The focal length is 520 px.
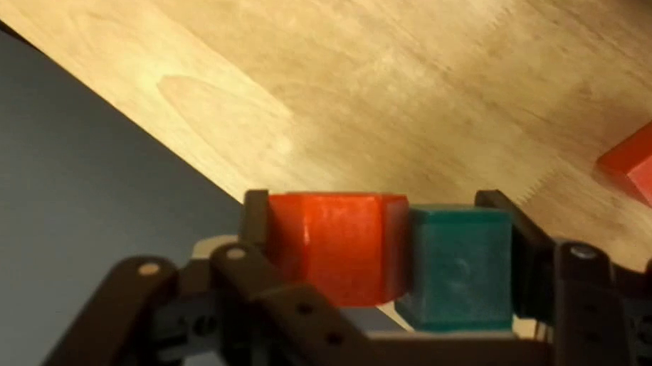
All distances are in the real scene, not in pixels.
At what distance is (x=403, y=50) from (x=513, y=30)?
0.061 meters

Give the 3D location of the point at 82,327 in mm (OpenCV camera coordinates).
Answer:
(-44, 26, 92)

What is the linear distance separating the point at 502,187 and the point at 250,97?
0.164 meters

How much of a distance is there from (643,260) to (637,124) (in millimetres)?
82

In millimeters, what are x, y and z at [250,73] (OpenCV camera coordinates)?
(-47, -68, 322)

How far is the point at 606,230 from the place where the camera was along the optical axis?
32.5cm

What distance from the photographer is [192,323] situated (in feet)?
0.369

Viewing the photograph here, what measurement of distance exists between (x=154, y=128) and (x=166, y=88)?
0.028 metres

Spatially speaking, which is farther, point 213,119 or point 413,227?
point 213,119

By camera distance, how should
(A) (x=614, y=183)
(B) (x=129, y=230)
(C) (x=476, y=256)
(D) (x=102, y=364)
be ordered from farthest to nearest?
(B) (x=129, y=230) → (A) (x=614, y=183) → (C) (x=476, y=256) → (D) (x=102, y=364)

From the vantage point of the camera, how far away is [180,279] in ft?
0.381

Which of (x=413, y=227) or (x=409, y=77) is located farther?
(x=409, y=77)

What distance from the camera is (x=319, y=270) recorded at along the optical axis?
0.145 meters

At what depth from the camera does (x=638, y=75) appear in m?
0.303

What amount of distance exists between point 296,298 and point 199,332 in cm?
3.1

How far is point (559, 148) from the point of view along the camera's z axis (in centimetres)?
31.6

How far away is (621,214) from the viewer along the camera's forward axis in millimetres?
321

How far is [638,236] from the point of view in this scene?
12.74 inches

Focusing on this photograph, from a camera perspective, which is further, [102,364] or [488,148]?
[488,148]

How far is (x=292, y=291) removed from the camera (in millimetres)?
99

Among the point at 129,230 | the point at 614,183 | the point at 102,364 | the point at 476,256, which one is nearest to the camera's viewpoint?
the point at 102,364

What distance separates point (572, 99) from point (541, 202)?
0.062 metres

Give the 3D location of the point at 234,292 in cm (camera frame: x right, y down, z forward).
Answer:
(-1.9, 2.2, 10.6)
